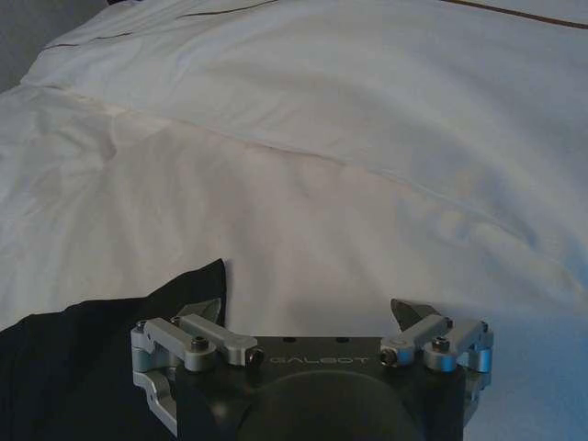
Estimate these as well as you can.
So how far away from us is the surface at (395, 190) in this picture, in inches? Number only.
10.3

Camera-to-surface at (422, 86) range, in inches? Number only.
10.3

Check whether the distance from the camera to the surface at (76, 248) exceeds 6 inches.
Yes

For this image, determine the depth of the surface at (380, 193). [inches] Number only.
10.5

